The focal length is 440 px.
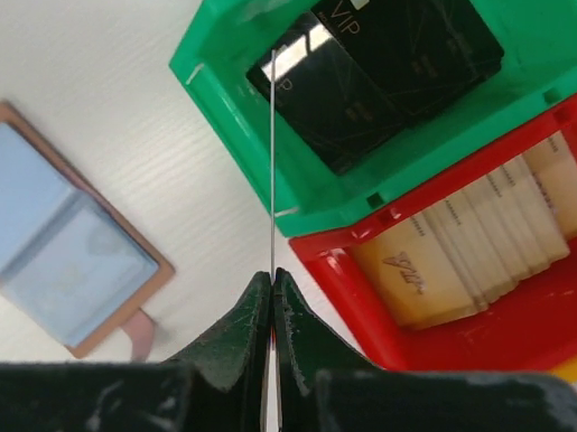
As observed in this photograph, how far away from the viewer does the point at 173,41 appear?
265 mm

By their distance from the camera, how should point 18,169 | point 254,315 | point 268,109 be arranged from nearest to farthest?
point 254,315 → point 268,109 → point 18,169

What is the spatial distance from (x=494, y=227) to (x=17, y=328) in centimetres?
33.9

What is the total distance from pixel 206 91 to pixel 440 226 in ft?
0.510

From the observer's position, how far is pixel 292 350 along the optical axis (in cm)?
8.2

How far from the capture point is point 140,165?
0.935 ft

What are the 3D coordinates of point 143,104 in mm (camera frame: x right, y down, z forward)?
(-91, -70, 275)

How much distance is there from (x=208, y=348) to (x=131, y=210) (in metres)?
0.231

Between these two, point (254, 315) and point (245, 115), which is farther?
point (245, 115)

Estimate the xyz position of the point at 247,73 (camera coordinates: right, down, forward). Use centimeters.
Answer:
(-2.4, -8.3, 25.4)

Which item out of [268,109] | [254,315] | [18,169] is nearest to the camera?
[254,315]

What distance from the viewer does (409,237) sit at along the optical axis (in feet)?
0.873

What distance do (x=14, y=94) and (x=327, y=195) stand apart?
0.690 ft

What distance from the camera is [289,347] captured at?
84mm

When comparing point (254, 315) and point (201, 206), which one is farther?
point (201, 206)

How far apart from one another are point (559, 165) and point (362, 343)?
0.518 ft

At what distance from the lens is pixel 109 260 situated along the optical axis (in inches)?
11.57

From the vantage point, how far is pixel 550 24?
8.09 inches

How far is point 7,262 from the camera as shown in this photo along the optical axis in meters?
0.296

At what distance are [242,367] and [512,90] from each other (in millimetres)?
205

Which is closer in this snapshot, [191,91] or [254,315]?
[254,315]

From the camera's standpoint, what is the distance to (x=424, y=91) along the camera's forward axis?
25.5cm

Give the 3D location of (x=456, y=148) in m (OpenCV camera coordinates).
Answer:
(0.076, -0.031, 0.198)
